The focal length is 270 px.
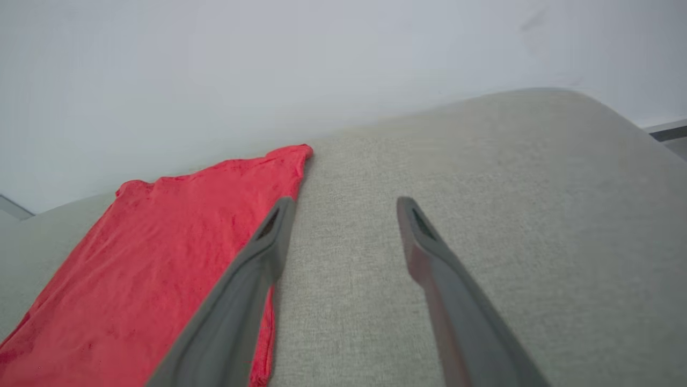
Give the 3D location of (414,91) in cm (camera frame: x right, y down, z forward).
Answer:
(14.3, -19.4, 51.4)

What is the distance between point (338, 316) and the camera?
19.7cm

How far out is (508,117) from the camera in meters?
0.316

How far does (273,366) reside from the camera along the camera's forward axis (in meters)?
0.185

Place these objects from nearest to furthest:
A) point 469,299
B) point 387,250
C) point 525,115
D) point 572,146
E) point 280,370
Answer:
point 469,299
point 280,370
point 387,250
point 572,146
point 525,115

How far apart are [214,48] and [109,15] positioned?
17.4cm

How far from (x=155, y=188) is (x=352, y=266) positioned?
0.360 meters

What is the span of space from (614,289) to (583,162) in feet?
0.429

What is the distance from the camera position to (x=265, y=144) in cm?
59.4

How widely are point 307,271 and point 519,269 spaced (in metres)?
0.167

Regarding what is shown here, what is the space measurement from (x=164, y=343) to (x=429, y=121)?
37.0cm

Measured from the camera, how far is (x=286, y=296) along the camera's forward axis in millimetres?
217

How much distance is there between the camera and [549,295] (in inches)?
6.84

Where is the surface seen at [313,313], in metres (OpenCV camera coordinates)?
(-0.022, 0.096, 0.203)

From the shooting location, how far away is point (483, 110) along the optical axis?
33.8 cm

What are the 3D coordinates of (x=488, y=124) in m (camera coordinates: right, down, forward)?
(0.177, -0.079, 0.313)

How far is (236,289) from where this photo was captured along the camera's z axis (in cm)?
7.0

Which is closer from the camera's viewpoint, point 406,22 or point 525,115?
point 525,115

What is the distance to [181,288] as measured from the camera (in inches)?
9.86

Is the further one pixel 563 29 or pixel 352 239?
pixel 563 29

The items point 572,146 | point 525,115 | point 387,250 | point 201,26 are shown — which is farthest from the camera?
point 201,26

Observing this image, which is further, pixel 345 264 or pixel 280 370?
pixel 345 264

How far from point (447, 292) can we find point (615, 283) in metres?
0.191
